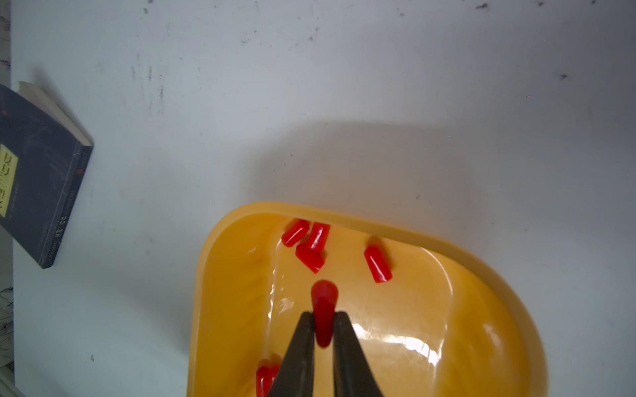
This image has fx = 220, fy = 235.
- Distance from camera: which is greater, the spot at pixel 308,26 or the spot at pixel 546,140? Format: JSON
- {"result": "spot at pixel 308,26"}
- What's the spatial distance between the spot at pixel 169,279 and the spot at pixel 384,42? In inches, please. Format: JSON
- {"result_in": 10.3}
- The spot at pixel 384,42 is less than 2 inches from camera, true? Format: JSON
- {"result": false}
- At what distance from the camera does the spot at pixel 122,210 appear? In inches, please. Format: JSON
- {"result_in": 9.1}
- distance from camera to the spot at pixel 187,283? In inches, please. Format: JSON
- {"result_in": 8.3}
